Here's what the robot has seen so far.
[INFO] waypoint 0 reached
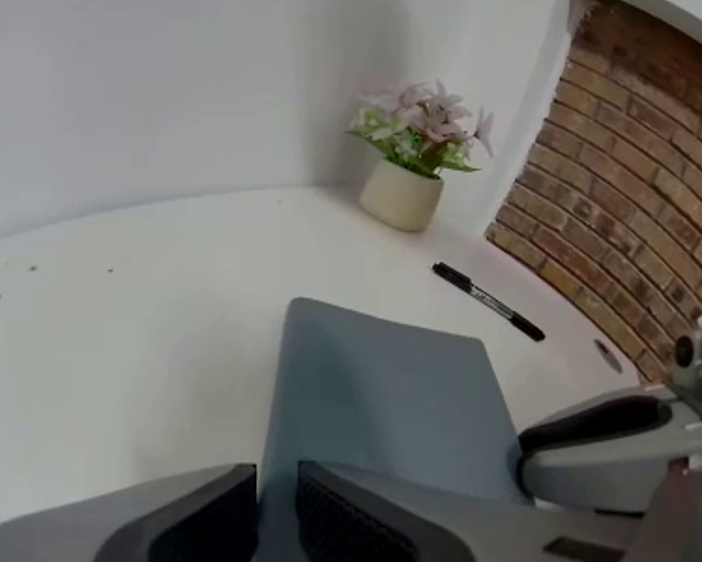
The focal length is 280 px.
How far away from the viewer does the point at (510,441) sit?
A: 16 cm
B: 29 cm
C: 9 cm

A

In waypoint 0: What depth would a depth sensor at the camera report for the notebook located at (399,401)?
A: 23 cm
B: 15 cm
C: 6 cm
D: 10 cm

B

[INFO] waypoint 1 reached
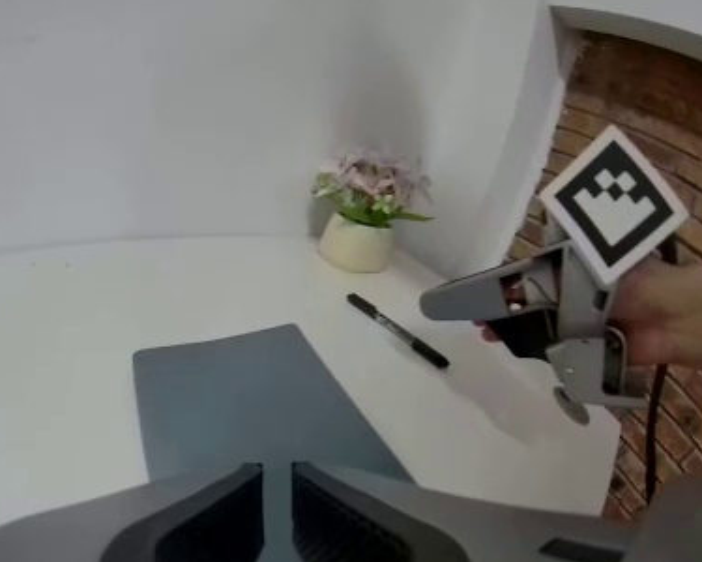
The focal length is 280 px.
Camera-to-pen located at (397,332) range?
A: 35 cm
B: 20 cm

A

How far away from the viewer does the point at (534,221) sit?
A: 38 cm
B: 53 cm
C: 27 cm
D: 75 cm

D

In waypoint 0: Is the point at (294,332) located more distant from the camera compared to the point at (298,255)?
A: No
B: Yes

A

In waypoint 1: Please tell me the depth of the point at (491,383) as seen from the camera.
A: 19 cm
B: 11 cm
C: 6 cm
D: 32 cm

D

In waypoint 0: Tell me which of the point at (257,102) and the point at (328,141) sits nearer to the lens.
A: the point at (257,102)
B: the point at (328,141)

A

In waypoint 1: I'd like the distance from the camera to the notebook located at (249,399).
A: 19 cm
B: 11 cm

A

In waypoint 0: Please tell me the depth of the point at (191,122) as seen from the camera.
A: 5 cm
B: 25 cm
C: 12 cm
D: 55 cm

B

